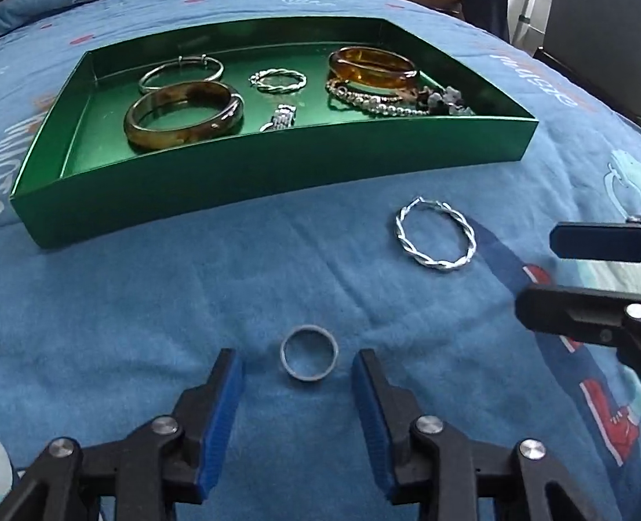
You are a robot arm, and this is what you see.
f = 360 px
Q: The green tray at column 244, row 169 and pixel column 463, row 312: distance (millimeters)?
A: Taking depth into account, the green tray at column 244, row 169 and pixel column 463, row 312 are 111 millimetres apart.
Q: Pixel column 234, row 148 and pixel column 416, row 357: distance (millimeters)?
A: Taking depth into account, pixel column 234, row 148 and pixel column 416, row 357 are 110 millimetres apart.
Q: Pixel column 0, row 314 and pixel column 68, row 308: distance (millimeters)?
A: Taking depth into account, pixel column 0, row 314 and pixel column 68, row 308 are 43 millimetres apart.
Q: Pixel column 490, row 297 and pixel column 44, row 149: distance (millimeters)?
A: Taking depth into account, pixel column 490, row 297 and pixel column 44, row 149 are 238 millimetres apart.
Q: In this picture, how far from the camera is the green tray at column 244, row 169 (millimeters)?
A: The camera sees the green tray at column 244, row 169 at a depth of 150 millimetres.
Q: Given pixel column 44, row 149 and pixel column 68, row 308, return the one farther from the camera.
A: Given pixel column 44, row 149 and pixel column 68, row 308, the farther one from the lens is pixel column 44, row 149.
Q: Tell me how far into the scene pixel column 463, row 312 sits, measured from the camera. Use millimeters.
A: The distance from the camera to pixel column 463, row 312 is 138 millimetres.
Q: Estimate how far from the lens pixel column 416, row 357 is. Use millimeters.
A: The photo places pixel column 416, row 357 at a depth of 126 millimetres.
